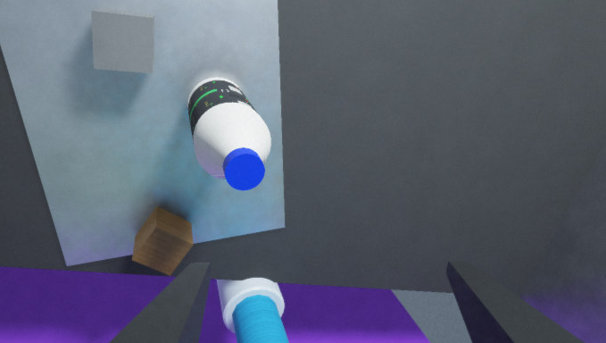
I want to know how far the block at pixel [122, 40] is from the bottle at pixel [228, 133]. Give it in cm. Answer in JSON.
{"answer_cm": 14.5}
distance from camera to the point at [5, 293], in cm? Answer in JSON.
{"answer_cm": 75.1}
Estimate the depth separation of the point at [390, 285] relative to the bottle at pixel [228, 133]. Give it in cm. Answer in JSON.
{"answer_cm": 35.9}
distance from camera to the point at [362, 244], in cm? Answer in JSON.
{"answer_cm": 61.7}
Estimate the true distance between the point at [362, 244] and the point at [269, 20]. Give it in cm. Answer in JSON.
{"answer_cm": 35.8}
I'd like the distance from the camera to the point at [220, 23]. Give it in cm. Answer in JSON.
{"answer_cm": 42.2}
